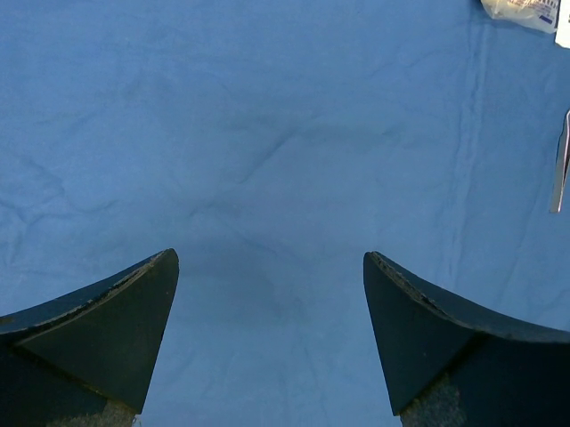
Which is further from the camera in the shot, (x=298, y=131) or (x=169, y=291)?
(x=298, y=131)

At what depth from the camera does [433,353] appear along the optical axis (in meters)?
0.081

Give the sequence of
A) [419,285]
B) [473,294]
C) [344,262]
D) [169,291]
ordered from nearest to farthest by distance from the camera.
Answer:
[419,285]
[169,291]
[344,262]
[473,294]

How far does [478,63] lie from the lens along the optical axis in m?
0.338

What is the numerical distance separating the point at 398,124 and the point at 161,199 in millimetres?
223

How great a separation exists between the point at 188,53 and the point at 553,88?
14.44 inches

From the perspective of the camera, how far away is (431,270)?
0.351m

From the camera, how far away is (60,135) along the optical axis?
0.266m

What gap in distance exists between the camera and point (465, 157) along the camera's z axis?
1.134ft

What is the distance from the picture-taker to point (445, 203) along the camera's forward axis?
1.137ft

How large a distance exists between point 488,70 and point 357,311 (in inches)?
10.61

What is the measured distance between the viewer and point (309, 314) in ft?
1.074

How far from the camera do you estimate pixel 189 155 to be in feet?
0.947

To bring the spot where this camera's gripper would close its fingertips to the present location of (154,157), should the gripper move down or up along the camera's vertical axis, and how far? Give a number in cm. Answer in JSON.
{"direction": "up", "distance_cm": 6.6}

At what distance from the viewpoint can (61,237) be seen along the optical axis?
0.900 ft

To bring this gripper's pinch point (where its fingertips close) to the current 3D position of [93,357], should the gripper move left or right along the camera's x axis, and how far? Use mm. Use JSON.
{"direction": "left", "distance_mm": 41}

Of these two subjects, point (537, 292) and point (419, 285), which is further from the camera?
point (537, 292)

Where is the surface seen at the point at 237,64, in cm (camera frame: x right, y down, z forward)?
(-3.8, -12.7, 28.9)

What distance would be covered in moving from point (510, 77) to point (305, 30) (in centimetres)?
21.6

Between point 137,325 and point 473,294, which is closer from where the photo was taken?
point 137,325

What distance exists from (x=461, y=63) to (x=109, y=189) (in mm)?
340

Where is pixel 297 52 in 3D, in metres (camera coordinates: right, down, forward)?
(0.013, -0.141, 0.299)

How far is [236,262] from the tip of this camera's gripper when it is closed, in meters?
0.163

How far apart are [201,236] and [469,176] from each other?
0.268 meters

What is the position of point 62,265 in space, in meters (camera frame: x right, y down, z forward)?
(-0.176, 0.038, 0.277)

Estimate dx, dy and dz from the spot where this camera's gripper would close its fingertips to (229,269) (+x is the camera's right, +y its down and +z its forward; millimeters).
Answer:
(-42, 28, 157)

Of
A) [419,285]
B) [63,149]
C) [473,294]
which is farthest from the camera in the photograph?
[473,294]
